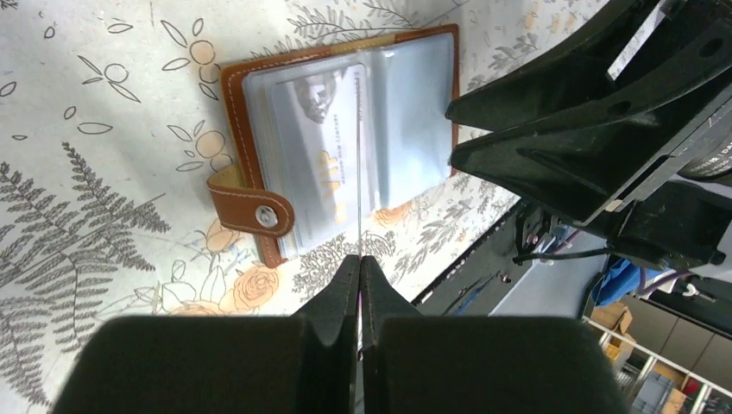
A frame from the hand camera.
What's the card holder at <392, 82>'s width?
9.3cm.
How far into the scene is the card holder at <392, 82>, counting from the camera?
20.0cm.
